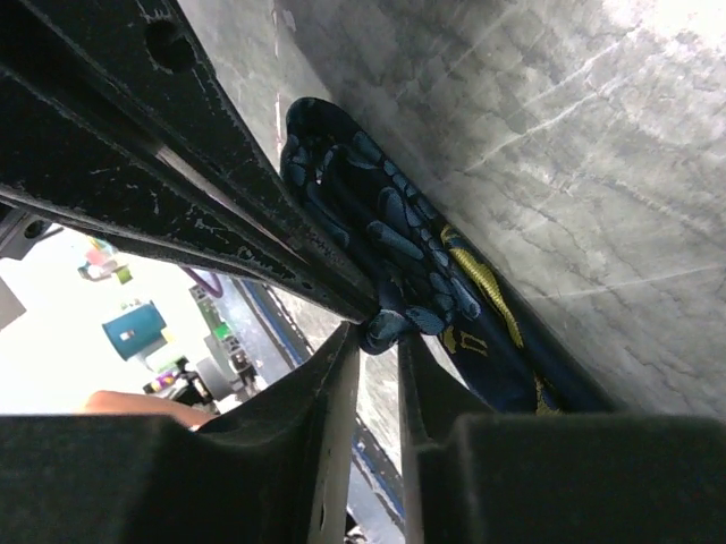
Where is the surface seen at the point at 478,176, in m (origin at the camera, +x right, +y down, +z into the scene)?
(0.026, -0.022, 0.111)

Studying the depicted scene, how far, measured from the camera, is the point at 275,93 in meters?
0.186

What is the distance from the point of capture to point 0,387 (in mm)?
2575

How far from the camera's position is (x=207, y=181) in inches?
4.05

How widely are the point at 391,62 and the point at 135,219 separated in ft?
0.219

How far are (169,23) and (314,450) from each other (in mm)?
78

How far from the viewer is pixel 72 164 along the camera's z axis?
87 mm

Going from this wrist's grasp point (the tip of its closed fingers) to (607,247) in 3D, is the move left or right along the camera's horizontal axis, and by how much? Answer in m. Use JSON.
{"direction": "right", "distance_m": 0.041}

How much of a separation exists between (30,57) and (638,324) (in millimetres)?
115

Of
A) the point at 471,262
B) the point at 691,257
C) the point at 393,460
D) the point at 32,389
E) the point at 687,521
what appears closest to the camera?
the point at 687,521

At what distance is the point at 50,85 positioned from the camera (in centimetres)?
8.3

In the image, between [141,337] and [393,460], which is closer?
[393,460]

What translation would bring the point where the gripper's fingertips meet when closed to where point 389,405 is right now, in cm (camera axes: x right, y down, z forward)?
(1.0, 5.5, 12.2)

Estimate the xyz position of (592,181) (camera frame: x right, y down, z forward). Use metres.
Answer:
(0.041, -0.016, 0.084)

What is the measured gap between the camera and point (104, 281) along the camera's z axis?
2862 millimetres

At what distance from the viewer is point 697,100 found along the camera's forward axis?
0.063 meters

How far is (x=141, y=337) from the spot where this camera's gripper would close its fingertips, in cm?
278.0

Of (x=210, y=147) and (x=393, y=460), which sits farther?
(x=393, y=460)

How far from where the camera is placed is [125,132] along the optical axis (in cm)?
9.3

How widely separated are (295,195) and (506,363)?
7.8 cm

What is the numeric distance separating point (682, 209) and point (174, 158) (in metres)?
0.091

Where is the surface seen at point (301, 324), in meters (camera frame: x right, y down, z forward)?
(-0.045, 0.039, 0.365)

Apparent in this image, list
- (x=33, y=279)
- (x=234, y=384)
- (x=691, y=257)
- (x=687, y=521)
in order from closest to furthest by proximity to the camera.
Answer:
(x=687, y=521)
(x=691, y=257)
(x=234, y=384)
(x=33, y=279)

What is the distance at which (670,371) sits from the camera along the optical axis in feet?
0.295

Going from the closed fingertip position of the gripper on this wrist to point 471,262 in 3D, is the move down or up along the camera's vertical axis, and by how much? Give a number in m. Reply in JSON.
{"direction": "up", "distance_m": 0.020}
